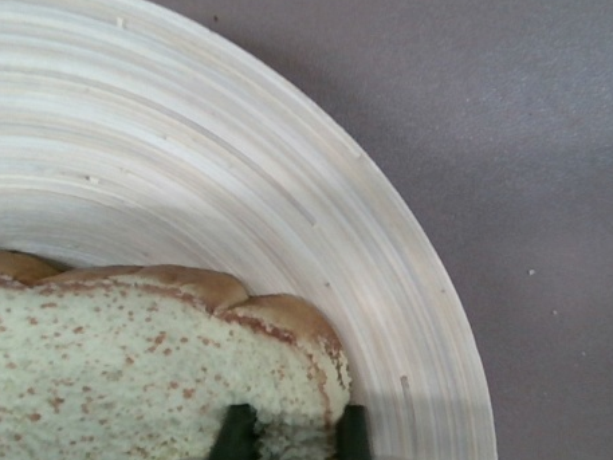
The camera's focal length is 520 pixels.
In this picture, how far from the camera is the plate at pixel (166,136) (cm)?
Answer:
14.6 centimeters.
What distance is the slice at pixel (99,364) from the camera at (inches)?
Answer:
6.1 inches.
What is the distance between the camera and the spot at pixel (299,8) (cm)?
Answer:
17.2 centimeters.
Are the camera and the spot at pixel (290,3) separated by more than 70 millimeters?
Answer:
Yes.
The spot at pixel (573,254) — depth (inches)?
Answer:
6.9 inches.
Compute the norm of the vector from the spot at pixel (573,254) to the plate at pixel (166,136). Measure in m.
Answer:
0.138 meters.
